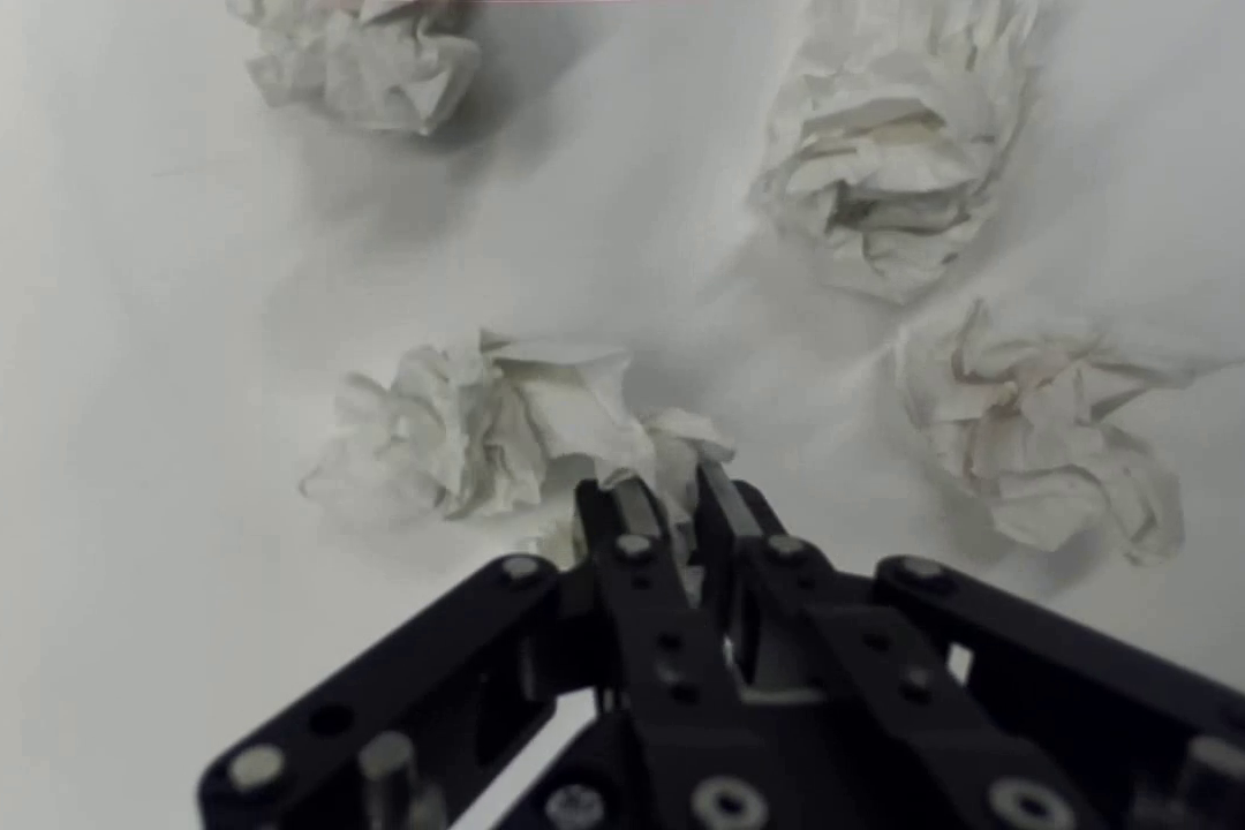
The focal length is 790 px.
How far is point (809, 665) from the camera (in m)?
0.10
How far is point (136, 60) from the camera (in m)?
0.16
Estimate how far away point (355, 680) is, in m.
0.10
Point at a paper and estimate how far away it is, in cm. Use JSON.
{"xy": [1019, 378], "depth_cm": 16.2}
